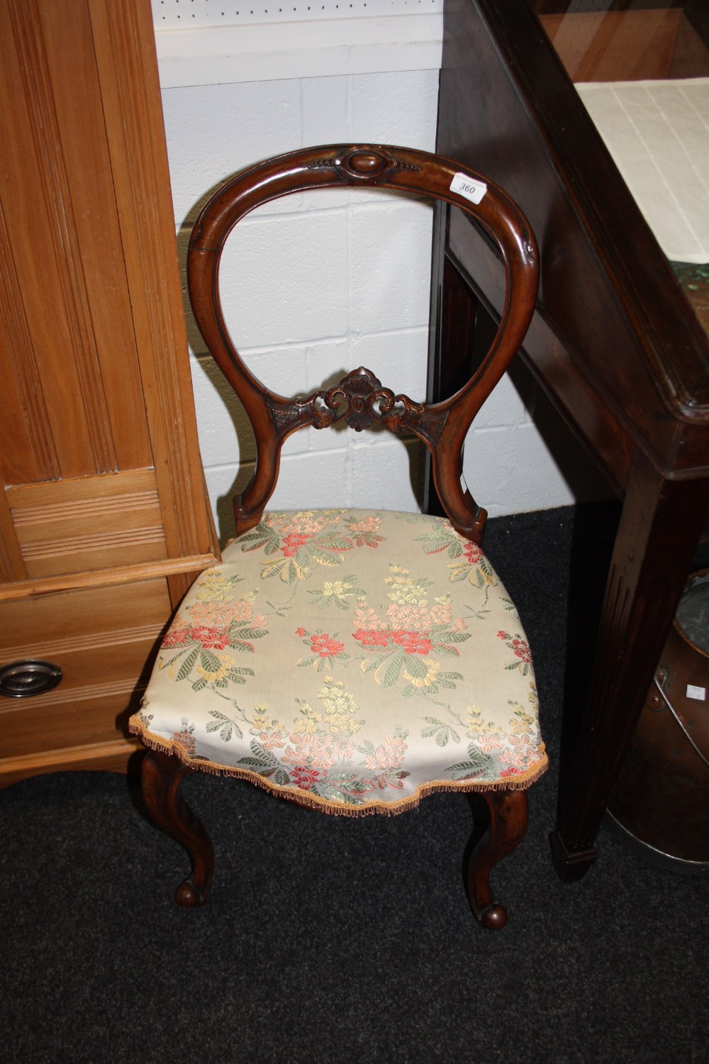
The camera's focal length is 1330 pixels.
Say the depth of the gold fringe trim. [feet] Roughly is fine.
around 5 feet
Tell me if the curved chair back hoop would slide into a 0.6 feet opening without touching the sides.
no
